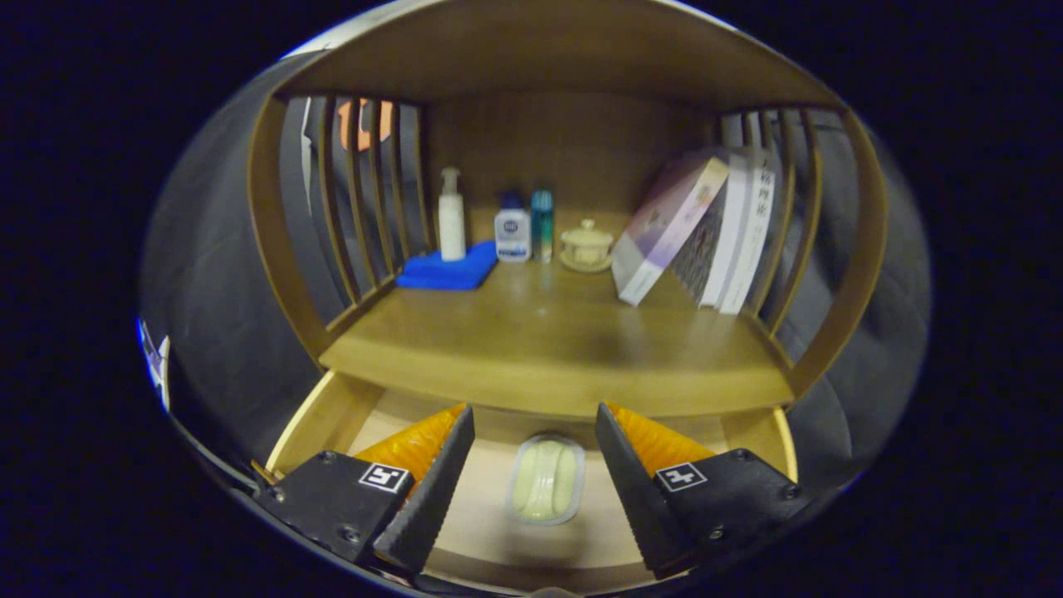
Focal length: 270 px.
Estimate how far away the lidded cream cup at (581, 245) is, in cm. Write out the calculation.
True size ≈ 7.8 cm
Edges: (561, 244), (611, 247)
Size in pixels = sqrt((611 - 561)^2 + (247 - 244)^2) = 50 px
Distance from the camera = focal length * true size / size in pixels = 270 * 7.8 / 50 = 42.1 cm
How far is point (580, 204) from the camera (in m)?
0.429
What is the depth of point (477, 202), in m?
0.445
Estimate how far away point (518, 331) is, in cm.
28.9
